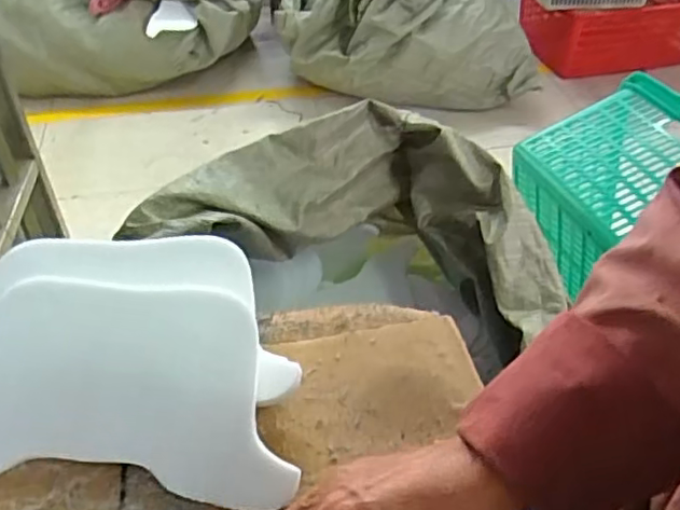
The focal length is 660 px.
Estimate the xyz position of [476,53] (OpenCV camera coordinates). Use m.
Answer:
(0.381, -0.562, 1.773)

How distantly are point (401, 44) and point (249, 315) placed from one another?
138.3cm

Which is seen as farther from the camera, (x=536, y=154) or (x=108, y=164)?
(x=108, y=164)

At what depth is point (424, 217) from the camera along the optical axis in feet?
2.867

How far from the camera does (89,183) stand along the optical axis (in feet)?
5.705

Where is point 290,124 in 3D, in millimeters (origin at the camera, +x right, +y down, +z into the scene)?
(-145, -386, 1909)

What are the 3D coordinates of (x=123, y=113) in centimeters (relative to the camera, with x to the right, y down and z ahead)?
(-61.6, -40.6, 186.0)

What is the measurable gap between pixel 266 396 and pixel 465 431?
5.85 inches

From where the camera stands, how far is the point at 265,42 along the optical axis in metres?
2.217

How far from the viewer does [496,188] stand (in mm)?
813

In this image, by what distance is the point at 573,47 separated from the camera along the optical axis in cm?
194.2

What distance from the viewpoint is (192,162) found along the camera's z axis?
184.8 cm

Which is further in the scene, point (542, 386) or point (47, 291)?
point (47, 291)

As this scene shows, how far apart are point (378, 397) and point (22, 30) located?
5.877ft

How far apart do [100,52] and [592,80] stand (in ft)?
4.804

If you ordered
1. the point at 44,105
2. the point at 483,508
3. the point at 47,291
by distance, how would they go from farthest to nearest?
the point at 44,105
the point at 47,291
the point at 483,508

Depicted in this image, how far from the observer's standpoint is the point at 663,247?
1.204ft

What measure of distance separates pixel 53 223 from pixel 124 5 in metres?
1.023

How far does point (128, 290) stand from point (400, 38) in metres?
1.388

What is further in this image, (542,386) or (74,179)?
(74,179)

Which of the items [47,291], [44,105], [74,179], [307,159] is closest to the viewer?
[47,291]

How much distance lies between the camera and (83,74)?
1.886 m

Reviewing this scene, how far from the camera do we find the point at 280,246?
0.804m
